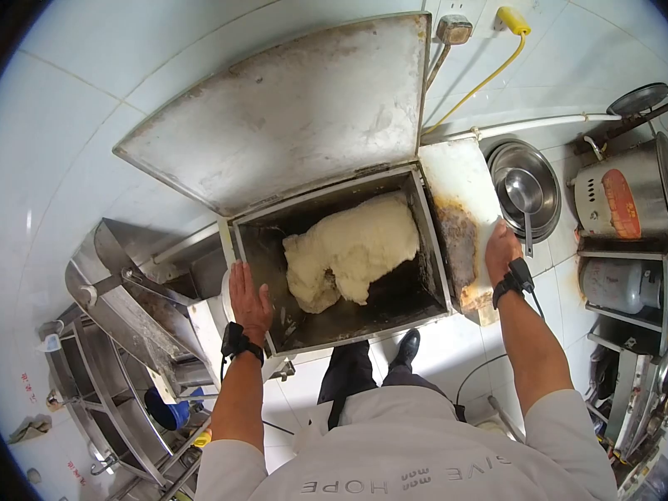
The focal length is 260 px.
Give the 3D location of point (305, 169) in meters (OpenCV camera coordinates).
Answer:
(-0.052, -0.147, 0.451)

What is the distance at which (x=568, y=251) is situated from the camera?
1.112 meters

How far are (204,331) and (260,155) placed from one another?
42.9 cm

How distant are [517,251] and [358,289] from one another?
39.3 cm

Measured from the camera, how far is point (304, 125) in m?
0.336

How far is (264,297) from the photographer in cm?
51.4

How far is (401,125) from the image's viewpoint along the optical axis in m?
0.373

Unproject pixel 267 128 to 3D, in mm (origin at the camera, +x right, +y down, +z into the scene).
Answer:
(-94, -169, 320)

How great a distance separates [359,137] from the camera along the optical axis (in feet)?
1.287

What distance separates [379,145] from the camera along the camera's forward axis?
419 mm

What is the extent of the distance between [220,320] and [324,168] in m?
0.429

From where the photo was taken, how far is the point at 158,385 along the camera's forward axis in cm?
58.6

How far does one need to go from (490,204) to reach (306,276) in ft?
1.582

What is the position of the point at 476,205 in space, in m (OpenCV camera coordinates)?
(0.290, -0.095, 0.464)

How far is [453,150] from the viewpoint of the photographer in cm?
46.6

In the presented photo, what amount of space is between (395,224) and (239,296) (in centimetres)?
38.1

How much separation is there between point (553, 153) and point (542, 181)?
0.834 m

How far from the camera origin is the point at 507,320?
1.112 ft
